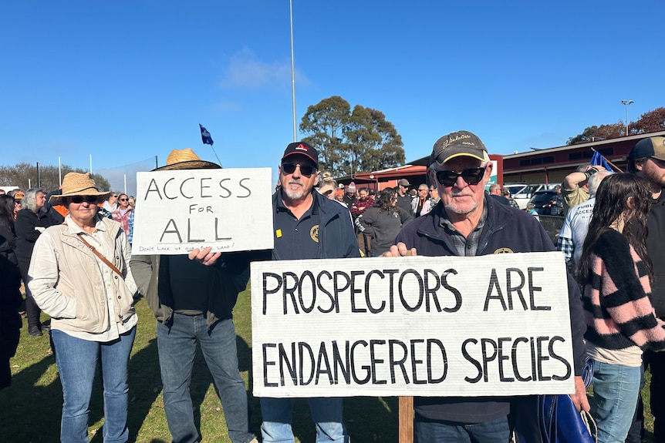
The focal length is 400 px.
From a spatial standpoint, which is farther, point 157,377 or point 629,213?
point 157,377

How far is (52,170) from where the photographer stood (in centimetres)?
4541

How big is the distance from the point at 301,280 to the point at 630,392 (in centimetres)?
235

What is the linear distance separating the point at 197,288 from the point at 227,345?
55cm

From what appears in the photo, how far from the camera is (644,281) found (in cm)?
240

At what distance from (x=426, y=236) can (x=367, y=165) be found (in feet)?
164

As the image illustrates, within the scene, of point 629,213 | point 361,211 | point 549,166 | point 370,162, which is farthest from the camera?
point 370,162

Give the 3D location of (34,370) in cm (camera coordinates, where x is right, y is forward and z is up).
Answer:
(-400, 532, -200)

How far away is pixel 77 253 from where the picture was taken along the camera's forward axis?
118 inches

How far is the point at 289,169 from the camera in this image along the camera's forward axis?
290cm

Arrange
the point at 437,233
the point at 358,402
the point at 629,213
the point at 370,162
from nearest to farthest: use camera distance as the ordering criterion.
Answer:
the point at 437,233 < the point at 629,213 < the point at 358,402 < the point at 370,162

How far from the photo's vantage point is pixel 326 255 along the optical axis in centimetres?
283

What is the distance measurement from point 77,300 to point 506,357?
292 cm

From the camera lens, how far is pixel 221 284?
3.07 m

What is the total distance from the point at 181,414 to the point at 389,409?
2.12 metres

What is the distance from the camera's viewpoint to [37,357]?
572cm

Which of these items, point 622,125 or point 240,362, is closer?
point 240,362

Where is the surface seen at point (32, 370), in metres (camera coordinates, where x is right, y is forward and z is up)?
(-4.03, 5.32, -2.00)

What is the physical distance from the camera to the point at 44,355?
19.0 feet

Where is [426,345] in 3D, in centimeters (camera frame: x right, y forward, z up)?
(44, 186, -58)

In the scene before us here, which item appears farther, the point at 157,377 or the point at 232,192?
the point at 157,377

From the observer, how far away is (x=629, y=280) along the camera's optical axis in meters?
2.34

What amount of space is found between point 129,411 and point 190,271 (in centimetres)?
230
